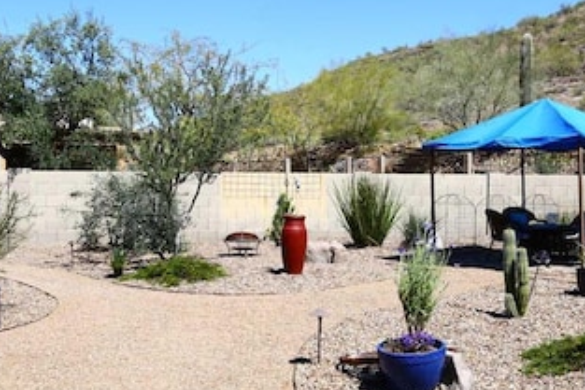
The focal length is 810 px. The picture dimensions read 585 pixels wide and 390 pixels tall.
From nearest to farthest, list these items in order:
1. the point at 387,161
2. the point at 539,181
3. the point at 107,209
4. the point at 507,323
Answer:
the point at 507,323 → the point at 107,209 → the point at 539,181 → the point at 387,161

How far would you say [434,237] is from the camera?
14.3 metres

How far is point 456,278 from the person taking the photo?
12.3m

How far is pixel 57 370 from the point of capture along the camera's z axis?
7.12 m

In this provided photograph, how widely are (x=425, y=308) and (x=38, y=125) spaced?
60.1 ft

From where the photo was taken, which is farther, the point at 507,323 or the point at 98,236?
the point at 98,236

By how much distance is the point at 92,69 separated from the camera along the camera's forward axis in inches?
939

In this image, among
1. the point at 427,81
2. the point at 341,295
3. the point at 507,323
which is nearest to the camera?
the point at 507,323

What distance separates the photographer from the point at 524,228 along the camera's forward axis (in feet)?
45.7

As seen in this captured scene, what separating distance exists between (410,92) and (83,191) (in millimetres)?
17467

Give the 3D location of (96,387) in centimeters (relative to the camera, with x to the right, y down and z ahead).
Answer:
(-160, 157, 662)

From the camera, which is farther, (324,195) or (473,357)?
(324,195)

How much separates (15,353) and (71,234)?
8.71 m

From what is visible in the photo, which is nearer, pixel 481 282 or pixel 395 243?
pixel 481 282

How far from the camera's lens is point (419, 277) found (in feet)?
22.2

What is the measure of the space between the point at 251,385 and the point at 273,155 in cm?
1949

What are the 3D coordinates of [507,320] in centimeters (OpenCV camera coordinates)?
(236, 137, 884)

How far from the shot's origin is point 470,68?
97.9 feet

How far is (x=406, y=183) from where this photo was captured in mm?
18304

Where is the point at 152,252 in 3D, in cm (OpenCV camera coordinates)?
(-255, 105, 1473)

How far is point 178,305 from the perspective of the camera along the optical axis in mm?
10392

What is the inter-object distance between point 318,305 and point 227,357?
9.24 feet

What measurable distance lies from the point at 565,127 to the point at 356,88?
15.2 meters
